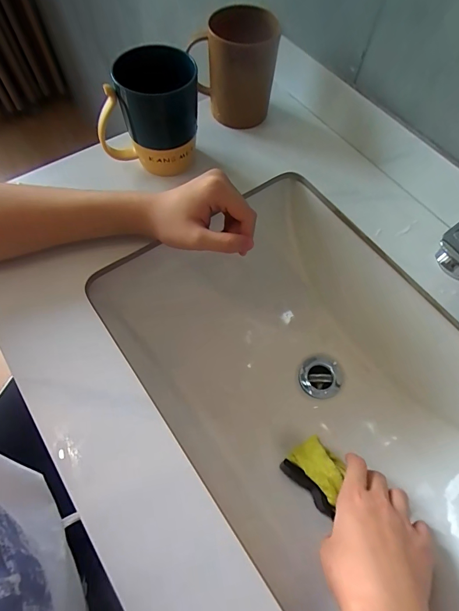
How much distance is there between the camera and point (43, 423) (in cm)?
31.0

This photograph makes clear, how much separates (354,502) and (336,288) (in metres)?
0.291

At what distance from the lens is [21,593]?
27.2 centimetres

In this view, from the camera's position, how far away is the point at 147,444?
0.306 m

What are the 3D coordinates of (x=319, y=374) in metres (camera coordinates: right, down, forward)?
(0.125, 0.096, 0.486)

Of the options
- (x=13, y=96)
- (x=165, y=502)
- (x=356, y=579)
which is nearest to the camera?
(x=356, y=579)

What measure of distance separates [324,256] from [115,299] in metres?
0.297

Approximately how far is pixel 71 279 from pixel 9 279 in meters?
0.065

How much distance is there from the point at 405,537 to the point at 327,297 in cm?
31.1

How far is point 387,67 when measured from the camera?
395 millimetres

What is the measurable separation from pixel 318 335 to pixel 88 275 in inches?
12.57

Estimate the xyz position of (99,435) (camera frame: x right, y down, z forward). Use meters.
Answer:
(-0.115, 0.115, 0.310)

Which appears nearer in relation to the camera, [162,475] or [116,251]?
[162,475]

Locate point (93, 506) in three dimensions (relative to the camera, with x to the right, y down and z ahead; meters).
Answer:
(-0.109, 0.161, 0.280)

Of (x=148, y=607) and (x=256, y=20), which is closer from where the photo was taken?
(x=148, y=607)

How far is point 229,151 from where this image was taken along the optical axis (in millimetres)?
475

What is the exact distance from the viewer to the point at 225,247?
34.5 centimetres

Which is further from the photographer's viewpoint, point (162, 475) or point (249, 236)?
point (249, 236)

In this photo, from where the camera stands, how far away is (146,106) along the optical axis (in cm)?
36.4

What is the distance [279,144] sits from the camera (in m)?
0.484

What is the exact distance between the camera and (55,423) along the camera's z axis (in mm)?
312

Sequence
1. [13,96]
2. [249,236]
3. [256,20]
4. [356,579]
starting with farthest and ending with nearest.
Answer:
[13,96] → [256,20] → [249,236] → [356,579]

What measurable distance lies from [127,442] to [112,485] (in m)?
0.034
